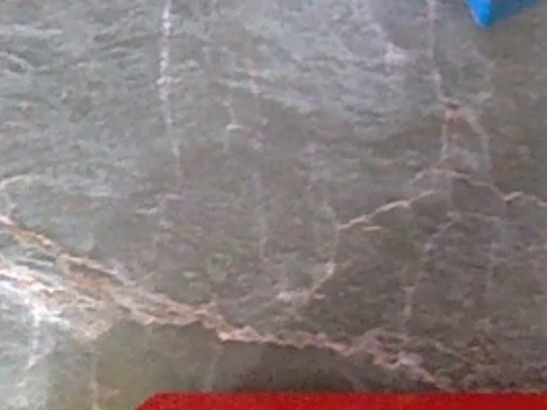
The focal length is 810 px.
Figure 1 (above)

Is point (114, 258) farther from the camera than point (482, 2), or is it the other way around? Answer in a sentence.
I'd go with point (114, 258).
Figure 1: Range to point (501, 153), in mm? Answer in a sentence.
The camera is 90 mm from point (501, 153).
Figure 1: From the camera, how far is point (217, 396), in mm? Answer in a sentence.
It's roughly 96 mm from the lens.
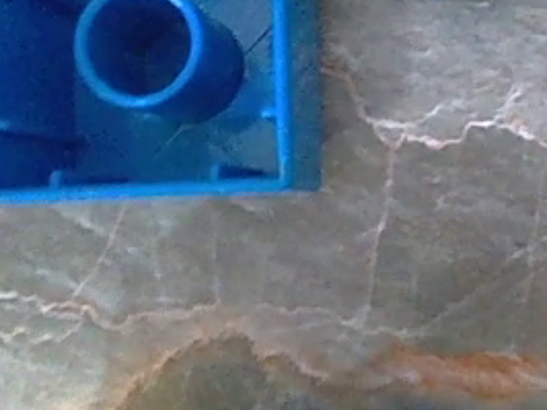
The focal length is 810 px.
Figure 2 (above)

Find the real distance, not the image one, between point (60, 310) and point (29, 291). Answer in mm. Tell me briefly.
About 5 mm apart.
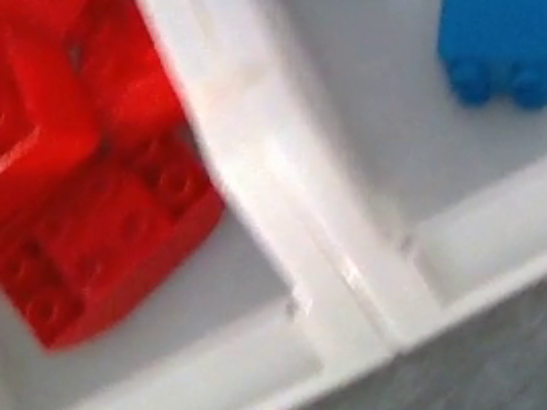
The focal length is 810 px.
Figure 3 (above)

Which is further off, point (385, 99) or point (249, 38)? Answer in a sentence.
I'd go with point (385, 99).
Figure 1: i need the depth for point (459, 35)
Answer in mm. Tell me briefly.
Roughly 90 mm from the viewpoint.
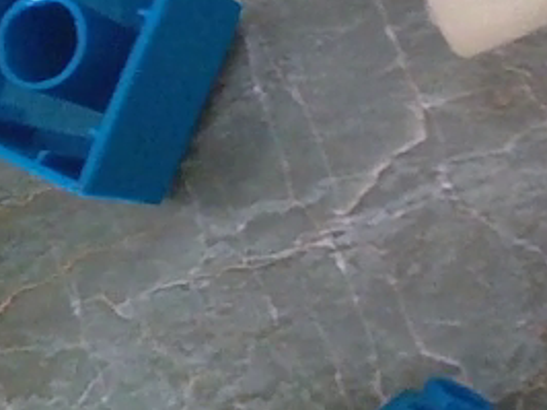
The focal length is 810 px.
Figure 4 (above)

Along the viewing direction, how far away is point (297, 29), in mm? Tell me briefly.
About 121 mm from the camera.
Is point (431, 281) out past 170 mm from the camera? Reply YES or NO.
NO
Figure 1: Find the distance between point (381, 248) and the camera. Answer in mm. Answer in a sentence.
I'd say 94 mm.
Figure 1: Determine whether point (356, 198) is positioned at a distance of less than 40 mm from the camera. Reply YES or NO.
NO
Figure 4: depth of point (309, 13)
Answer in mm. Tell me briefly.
Roughly 120 mm.
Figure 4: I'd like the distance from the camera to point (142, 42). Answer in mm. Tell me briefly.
Approximately 103 mm.
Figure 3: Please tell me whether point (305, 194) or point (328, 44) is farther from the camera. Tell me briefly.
Looks like point (328, 44).
